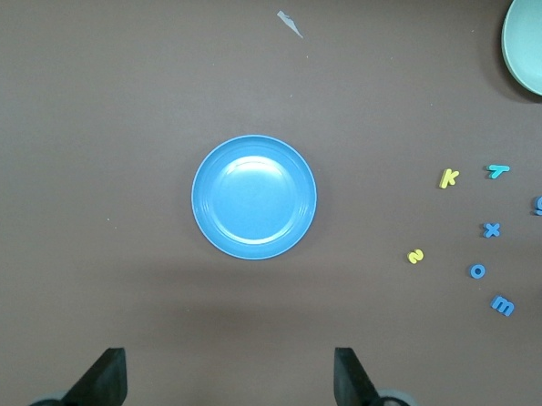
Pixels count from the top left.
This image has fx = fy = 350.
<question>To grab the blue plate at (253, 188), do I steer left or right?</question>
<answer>That's right.</answer>
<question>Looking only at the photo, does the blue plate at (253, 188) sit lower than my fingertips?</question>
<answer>No.</answer>
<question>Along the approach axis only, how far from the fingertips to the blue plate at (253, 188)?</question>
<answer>41.8 cm in the pointing direction.</answer>
